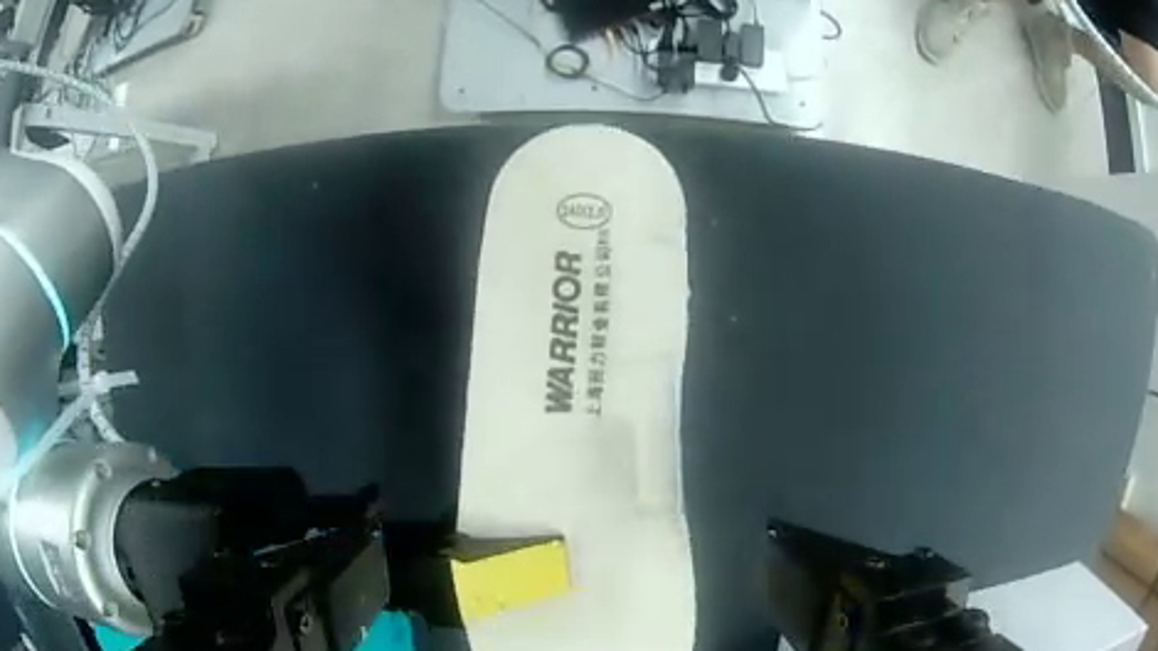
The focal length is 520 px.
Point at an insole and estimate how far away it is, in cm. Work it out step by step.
Position in the image: (580, 319)
Opposite edges: (465, 448), (679, 444)
Size in the image = sqrt((679 - 465)^2 + (448 - 444)^2) = 214 px
Actual size: about 6.8 cm
Distance from the camera = focal length * actual size / size in the image = 520 * 6.8 / 214 = 16.5 cm
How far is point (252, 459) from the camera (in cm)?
42.2
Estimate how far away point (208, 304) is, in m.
0.400
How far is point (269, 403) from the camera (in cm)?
40.7
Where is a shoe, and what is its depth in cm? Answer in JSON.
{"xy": [952, 11], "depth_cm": 78.4}
